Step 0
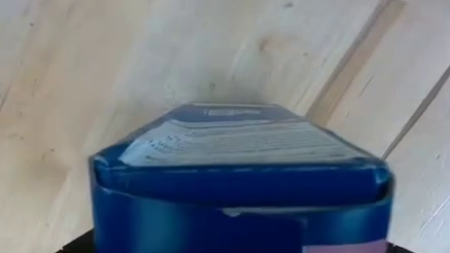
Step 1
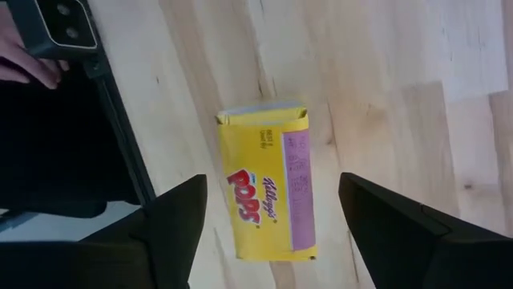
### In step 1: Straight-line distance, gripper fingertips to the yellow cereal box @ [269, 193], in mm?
5 mm.

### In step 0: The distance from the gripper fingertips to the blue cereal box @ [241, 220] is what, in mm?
62 mm.

